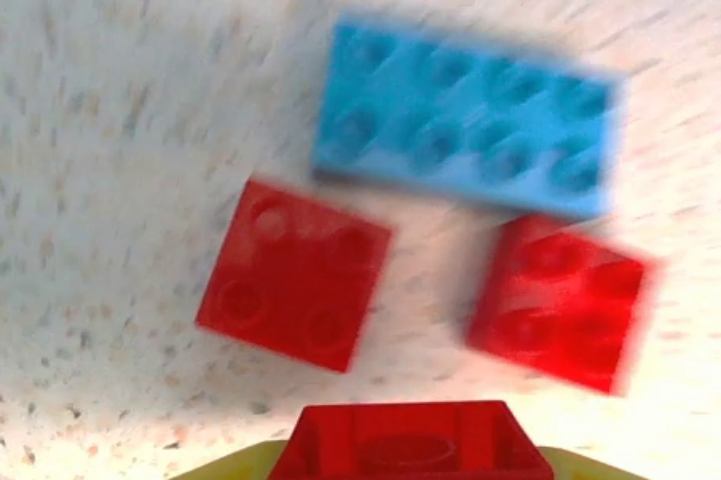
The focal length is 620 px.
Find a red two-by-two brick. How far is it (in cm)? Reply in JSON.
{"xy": [559, 302], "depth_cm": 13.1}
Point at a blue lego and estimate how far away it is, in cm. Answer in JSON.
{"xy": [425, 112], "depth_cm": 12.7}
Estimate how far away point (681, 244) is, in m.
0.158
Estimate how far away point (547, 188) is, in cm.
13.2
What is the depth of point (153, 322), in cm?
13.5
